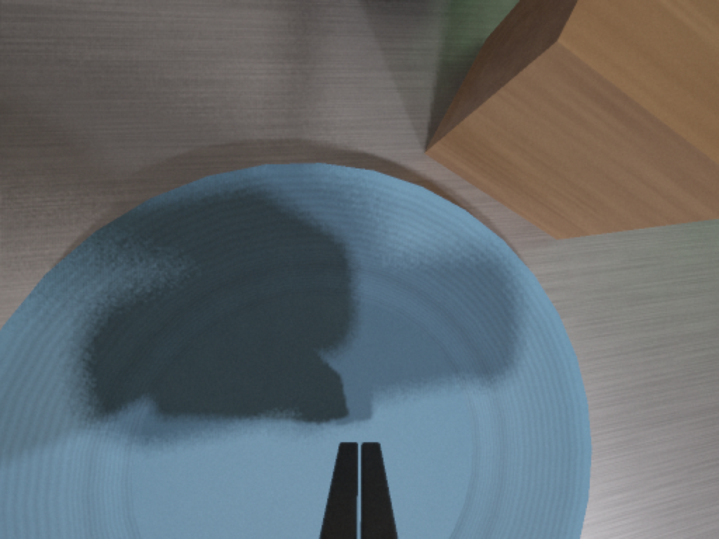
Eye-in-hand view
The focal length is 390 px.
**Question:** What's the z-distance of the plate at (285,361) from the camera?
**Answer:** approx. 14.7 cm

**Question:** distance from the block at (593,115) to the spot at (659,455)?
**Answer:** approx. 17.6 cm

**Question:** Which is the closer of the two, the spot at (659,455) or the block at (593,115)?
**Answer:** the block at (593,115)

